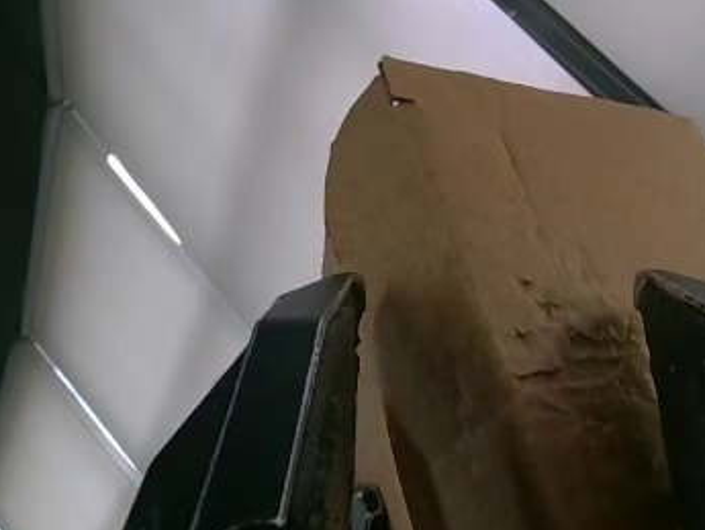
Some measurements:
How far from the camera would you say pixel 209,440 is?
Maybe 6.9 cm.

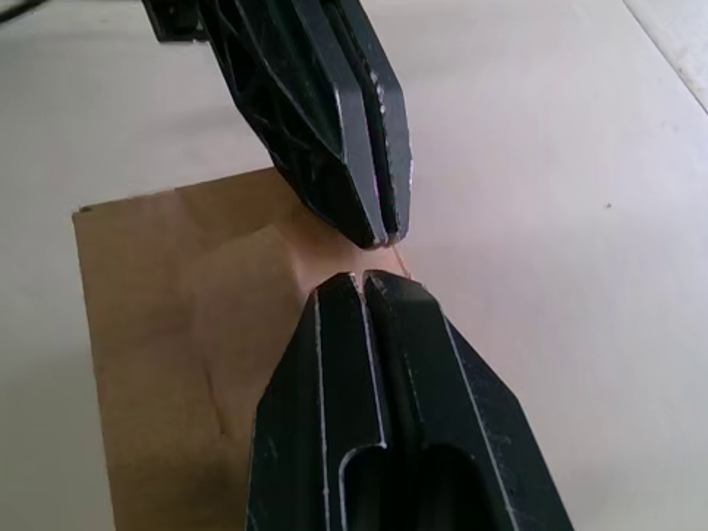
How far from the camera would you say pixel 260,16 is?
Maybe 11.3 cm.

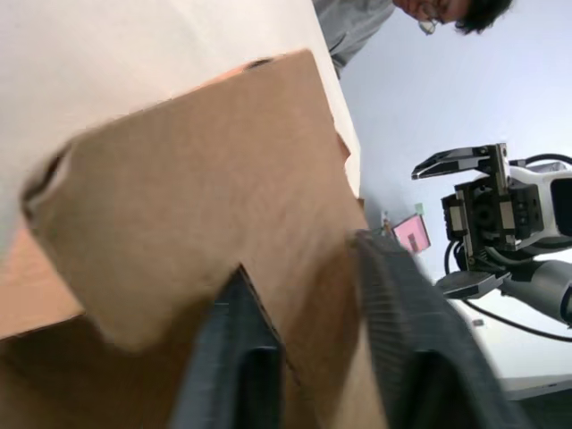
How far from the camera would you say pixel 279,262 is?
Maybe 9.1 cm.

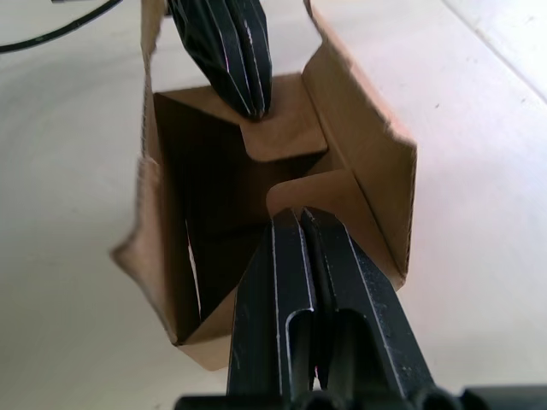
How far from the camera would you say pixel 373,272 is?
Maybe 6.6 cm.

